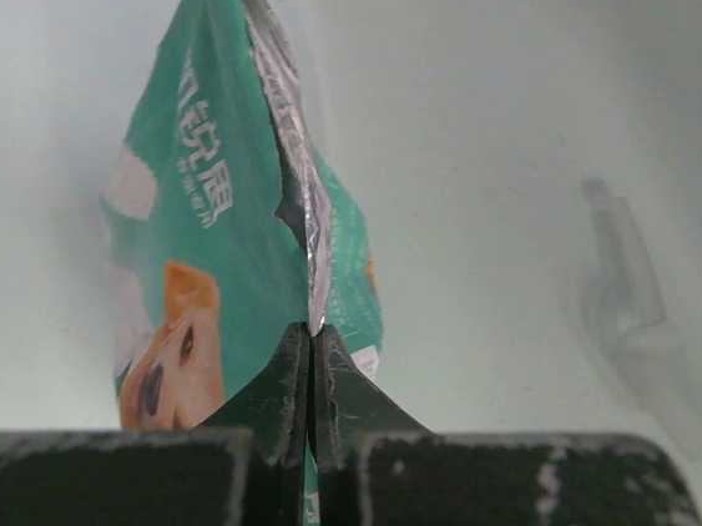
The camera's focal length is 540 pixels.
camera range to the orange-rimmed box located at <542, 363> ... Not visible.
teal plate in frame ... No.
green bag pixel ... <207, 205>
